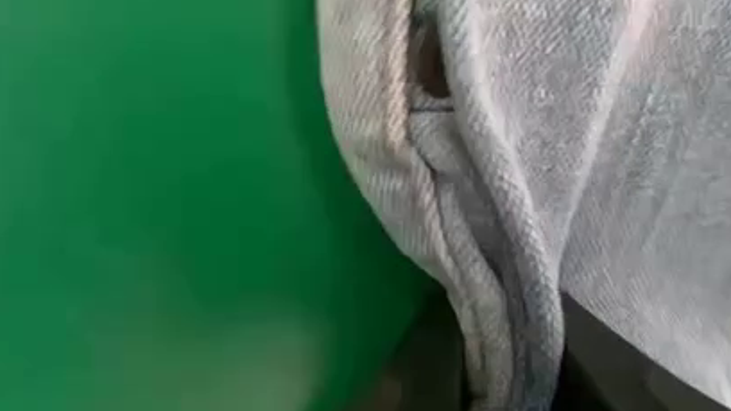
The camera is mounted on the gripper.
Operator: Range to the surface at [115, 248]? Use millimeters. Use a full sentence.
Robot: The camera sees the surface at [115, 248] at a depth of 98 millimeters.
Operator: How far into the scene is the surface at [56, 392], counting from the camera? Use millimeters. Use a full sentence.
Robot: The surface at [56, 392] lies at roughly 102 millimeters from the camera.
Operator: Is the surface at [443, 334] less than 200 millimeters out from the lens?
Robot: yes
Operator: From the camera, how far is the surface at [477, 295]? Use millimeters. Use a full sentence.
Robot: Measured from the camera, the surface at [477, 295] is 84 millimeters away.
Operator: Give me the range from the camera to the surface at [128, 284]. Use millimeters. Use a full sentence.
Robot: The surface at [128, 284] lies at roughly 99 millimeters from the camera.
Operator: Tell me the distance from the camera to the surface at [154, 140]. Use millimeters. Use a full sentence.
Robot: Along the camera's viewing axis, the surface at [154, 140] is 95 millimeters out.
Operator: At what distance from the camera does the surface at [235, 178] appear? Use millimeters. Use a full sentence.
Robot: The photo places the surface at [235, 178] at a depth of 98 millimeters.
